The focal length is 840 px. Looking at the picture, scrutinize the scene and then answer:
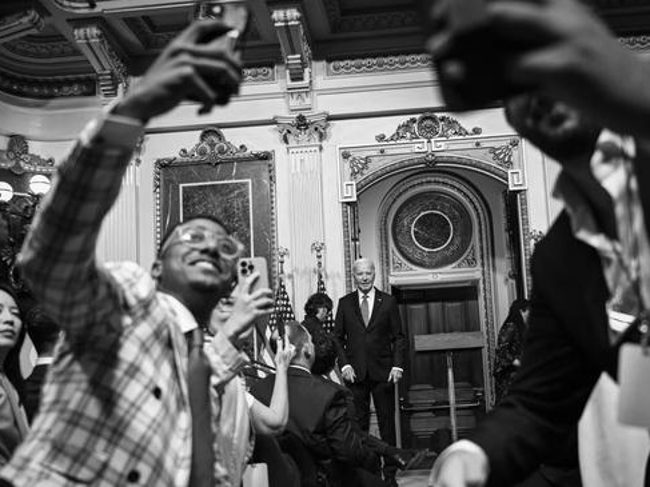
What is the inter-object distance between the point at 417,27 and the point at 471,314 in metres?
4.85

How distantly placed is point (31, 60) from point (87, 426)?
35.4 feet

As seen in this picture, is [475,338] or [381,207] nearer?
[475,338]

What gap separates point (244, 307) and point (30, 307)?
2.24m

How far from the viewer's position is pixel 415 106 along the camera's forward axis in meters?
11.1

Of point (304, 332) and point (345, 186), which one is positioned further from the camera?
point (345, 186)

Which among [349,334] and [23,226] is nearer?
[23,226]

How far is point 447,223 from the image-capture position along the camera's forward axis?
12.7 m

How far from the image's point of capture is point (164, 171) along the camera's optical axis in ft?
36.6

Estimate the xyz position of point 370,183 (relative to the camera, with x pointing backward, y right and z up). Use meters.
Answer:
(-10.98, 0.59, 0.78)

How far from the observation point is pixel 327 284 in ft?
34.8

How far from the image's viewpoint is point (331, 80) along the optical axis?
441 inches

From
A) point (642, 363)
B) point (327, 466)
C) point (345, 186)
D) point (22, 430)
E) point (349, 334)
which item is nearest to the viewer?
point (642, 363)

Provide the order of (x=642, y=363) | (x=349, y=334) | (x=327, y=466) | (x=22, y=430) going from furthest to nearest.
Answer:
(x=349, y=334), (x=327, y=466), (x=22, y=430), (x=642, y=363)

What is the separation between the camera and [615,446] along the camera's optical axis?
2825mm

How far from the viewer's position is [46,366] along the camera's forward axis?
3.66 meters

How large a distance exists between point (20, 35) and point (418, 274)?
646cm

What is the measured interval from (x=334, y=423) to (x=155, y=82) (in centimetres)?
352

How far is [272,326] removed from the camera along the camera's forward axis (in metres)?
8.85

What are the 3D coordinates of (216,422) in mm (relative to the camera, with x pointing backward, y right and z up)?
(-2059, -266, -440)

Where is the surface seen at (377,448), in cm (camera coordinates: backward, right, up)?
(-573, 35, -140)

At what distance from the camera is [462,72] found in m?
0.84

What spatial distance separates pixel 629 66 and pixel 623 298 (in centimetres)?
62
